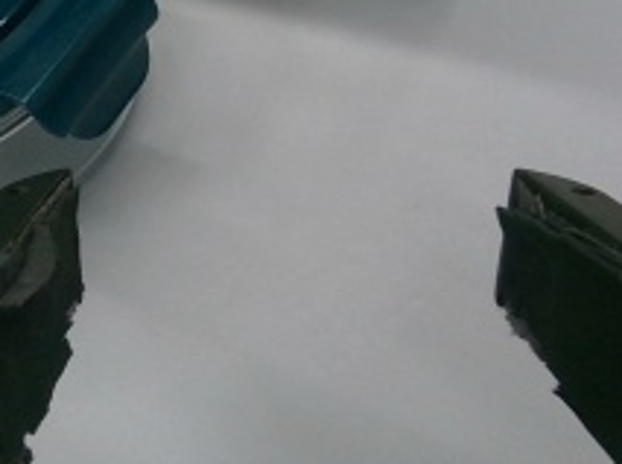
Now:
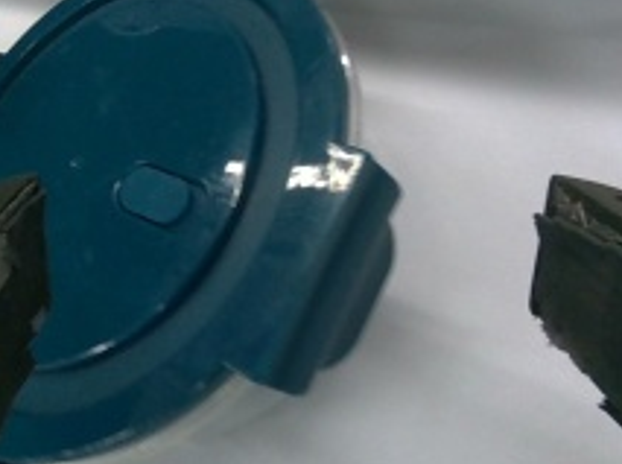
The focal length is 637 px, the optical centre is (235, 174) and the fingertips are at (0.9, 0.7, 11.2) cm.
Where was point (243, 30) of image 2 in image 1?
out of view
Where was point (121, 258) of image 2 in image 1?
out of view
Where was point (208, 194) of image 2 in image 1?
out of view
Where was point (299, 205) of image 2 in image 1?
out of view
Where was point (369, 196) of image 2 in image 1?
[135, 3]
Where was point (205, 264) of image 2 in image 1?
out of view
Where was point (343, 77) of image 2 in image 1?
out of view
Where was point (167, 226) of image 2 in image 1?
out of view
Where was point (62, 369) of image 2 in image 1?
out of view
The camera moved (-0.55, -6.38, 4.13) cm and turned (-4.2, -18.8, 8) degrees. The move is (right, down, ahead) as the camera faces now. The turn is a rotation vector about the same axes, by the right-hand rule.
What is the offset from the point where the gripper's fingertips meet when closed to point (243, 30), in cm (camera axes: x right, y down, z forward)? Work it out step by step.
In image 1: out of view, so can't triangulate
Depth ≈ 16.4 cm
Right of the camera = (x − centre x) × depth ÷ focal length = (243 − 235) × 16.4 ÷ 637 = 0.2 cm
Down from the camera = (y − centre y) × depth ÷ focal length = (30 − 174) × 16.4 ÷ 637 = -3.7 cm
From the fingertips = (right, down, depth) − fingertips = (0.2, -3.7, 16.4) − (0.9, 0.7, 11.2) = (-0.7, -4.4, 5.2) cm
If I closed now, would that point be between the fingertips? no
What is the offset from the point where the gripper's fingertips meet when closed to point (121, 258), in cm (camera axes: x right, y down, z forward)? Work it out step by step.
In image 1: out of view, so can't triangulate
Depth ≈ 15.0 cm
Right of the camera = (x − centre x) × depth ÷ focal length = (121 − 235) × 15.0 ÷ 637 = -2.7 cm
Down from the camera = (y − centre y) × depth ÷ focal length = (258 − 174) × 15.0 ÷ 637 = 2.0 cm
From the fingertips = (right, down, depth) − fingertips = (-2.7, 2.0, 15.0) − (0.9, 0.7, 11.2) = (-3.6, 1.3, 3.8) cm
If I closed now, would that point be between the fingertips? no
